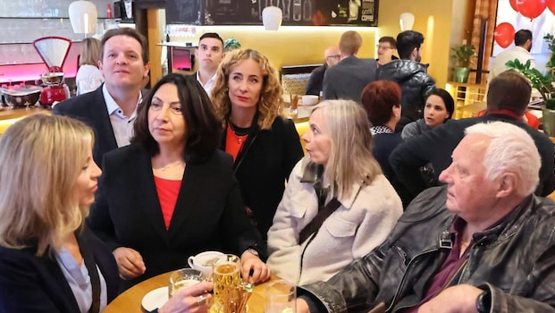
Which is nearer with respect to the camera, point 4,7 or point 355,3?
point 4,7

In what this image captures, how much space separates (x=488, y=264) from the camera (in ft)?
4.43

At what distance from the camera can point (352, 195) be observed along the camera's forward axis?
6.32ft

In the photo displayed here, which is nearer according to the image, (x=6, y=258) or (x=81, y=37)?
(x=6, y=258)

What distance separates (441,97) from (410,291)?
85.3 inches

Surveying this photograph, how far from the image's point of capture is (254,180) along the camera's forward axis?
2.49m

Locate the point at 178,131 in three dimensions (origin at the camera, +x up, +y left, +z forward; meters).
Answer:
(0.10, 0.38, 1.92)

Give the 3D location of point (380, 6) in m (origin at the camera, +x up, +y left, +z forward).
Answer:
(2.54, -1.75, 8.34)

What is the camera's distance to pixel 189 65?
6233mm

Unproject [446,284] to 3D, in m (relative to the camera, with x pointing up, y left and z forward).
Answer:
(-0.40, -0.53, 1.50)

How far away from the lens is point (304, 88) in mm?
7469

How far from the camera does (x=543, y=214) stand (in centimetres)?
133

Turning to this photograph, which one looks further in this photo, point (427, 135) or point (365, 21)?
point (365, 21)

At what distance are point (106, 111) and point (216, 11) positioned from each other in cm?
404

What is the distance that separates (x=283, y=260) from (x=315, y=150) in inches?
18.5

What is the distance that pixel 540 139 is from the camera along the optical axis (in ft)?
8.09

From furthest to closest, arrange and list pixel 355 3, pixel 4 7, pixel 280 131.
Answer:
pixel 355 3 > pixel 4 7 > pixel 280 131

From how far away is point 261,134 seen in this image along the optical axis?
98.5 inches

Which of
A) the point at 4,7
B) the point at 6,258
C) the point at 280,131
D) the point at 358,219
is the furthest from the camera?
the point at 4,7

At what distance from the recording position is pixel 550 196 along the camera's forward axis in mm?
2916

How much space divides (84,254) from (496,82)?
7.33 ft

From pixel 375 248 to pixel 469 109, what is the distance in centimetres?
448

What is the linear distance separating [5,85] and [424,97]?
16.5 ft
